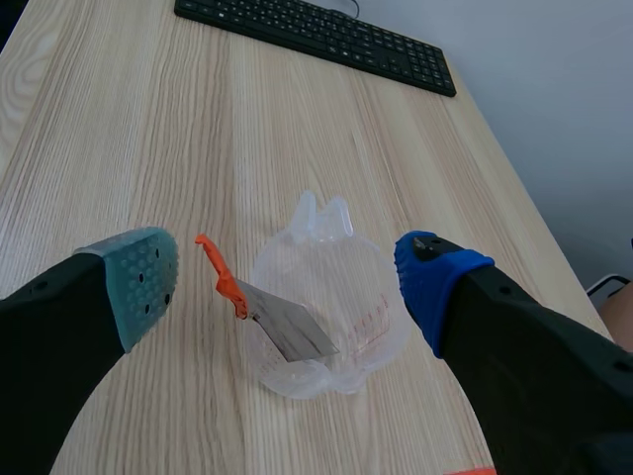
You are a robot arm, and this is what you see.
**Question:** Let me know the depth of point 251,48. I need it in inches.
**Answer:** 18.9 inches

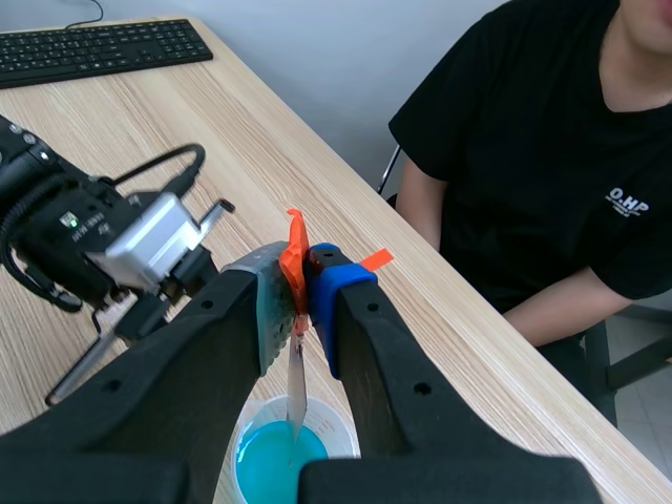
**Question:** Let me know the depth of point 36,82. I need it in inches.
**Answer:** 23.3 inches

